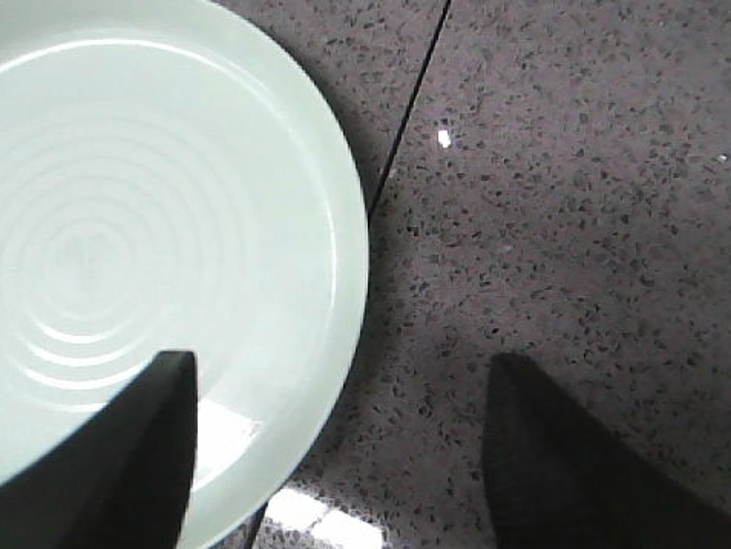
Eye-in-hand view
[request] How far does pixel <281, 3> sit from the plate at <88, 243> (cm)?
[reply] It's about 10.0 cm.
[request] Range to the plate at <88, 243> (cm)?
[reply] It's about 23.6 cm away.
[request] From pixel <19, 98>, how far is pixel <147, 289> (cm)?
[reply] That's roughly 7.9 cm.
